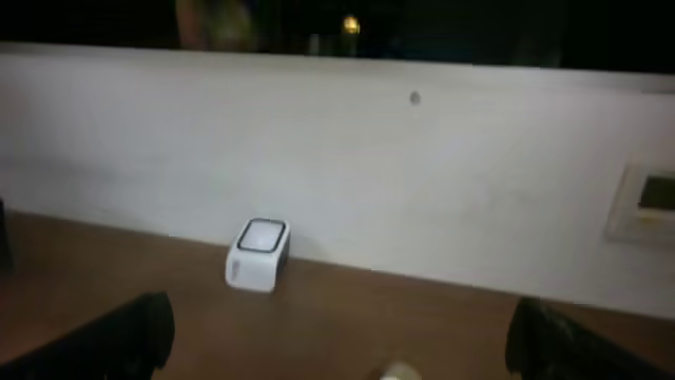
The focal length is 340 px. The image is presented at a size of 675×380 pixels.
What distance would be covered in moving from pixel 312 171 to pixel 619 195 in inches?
19.96

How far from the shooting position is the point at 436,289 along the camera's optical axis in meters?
0.622

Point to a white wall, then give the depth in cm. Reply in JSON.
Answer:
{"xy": [338, 158], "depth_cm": 62.5}

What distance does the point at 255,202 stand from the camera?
685 millimetres

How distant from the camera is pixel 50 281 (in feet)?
1.861

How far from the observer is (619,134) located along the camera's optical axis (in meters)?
0.515

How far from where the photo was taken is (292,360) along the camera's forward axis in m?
0.441

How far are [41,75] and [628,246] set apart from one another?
114.7 cm

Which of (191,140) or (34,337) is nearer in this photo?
(34,337)

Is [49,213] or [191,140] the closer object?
[191,140]

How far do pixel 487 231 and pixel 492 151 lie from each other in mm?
145

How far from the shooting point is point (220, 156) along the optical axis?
2.201 ft

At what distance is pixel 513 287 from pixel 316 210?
0.390 metres

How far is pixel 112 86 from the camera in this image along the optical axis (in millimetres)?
674

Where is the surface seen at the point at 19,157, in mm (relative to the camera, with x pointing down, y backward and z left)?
(-70, -772, 717)

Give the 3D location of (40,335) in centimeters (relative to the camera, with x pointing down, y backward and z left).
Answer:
(19.6, -45.3, 39.3)

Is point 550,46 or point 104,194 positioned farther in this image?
point 104,194

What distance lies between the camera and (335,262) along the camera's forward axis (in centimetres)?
68.6
